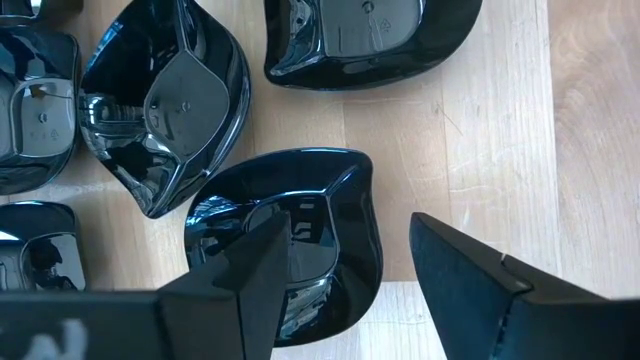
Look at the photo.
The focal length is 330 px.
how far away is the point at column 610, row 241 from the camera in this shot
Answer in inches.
5.5 in, roughly.
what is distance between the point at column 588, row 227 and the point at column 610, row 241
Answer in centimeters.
I get 1.0 cm.
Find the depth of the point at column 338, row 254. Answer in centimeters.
The depth is 13.8 cm.
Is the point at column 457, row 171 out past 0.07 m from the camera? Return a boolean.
true
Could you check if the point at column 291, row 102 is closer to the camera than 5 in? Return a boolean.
false
